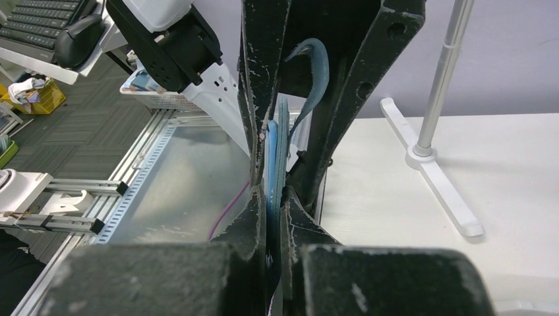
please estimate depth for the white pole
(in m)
0.377 m
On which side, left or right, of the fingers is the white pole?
right
